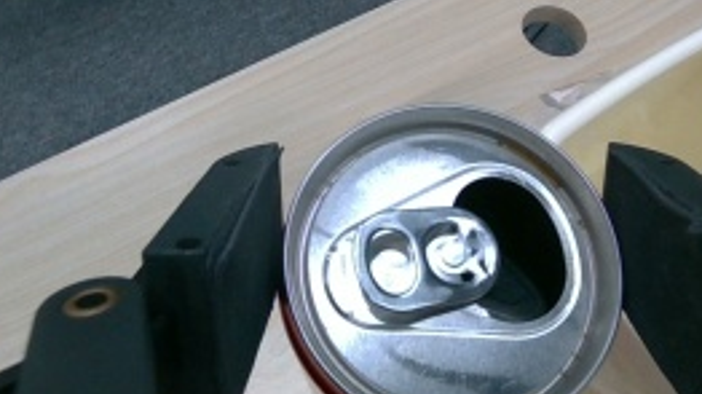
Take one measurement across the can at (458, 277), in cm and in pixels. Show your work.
Real size ≈ 5.2 cm
Endpoints: (285, 277), (620, 277)
Size in the image = 620 - 285 = 335 px
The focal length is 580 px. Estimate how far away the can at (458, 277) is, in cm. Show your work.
Depth = focal length × real size / size in the image = 580 × 5.2 / 335 = 9.0 cm
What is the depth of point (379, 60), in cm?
40.2
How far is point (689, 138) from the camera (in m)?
0.305
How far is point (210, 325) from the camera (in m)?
0.070
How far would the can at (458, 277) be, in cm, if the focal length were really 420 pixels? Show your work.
Depth = focal length × real size / size in the image = 420 × 5.2 / 335 = 6.5 cm
